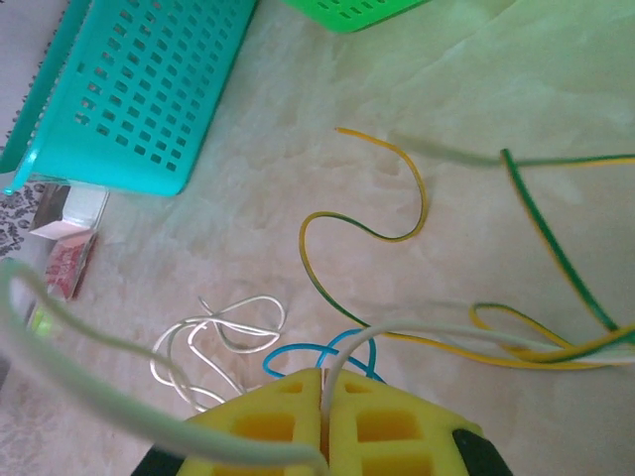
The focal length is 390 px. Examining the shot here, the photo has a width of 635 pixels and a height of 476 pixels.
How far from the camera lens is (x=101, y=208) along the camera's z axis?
1.498 ft

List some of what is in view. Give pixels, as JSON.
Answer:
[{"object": "whitish wire", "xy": [90, 381]}]

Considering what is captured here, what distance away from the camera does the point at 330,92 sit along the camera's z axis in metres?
0.22

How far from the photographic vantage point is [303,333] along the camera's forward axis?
0.574 ft

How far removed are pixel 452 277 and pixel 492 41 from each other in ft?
0.32

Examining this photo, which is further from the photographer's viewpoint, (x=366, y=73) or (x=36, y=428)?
(x=36, y=428)

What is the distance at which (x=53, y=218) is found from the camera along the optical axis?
45.0cm

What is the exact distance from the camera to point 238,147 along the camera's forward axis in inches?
10.84

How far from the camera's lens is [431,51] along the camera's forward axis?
6.98 inches

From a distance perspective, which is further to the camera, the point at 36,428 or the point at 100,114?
the point at 36,428

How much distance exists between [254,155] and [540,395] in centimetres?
20.7

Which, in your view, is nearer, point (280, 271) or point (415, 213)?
point (415, 213)

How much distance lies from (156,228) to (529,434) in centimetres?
30.4

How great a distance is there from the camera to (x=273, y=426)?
7.1 centimetres

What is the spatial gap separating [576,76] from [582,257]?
6.3 centimetres

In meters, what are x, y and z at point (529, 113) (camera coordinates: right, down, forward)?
(0.074, -0.045, 0.135)

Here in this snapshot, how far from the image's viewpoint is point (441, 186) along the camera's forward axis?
0.494ft

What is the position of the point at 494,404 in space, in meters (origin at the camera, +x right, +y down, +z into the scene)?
(0.052, 0.048, 0.114)
